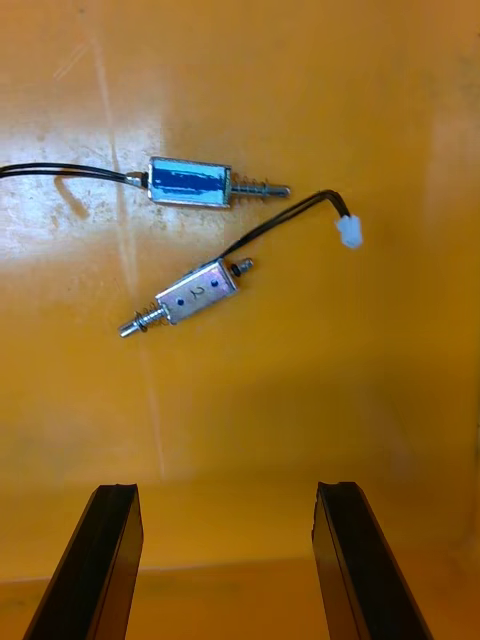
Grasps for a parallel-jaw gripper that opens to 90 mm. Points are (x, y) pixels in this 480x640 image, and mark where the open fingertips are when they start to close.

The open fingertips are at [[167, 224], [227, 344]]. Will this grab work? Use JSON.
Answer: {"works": true}

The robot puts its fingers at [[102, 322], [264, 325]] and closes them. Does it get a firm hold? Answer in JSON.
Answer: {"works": false, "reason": "slips"}

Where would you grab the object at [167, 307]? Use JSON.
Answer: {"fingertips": [[149, 262], [196, 338]]}

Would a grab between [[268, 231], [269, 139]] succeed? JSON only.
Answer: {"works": false, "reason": "slips"}

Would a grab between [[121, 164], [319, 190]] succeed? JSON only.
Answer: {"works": true}

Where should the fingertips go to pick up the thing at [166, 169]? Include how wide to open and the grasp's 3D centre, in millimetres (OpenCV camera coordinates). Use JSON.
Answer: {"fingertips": [[219, 234], [222, 135]], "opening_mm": 37, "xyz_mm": [-4, -49, 155]}

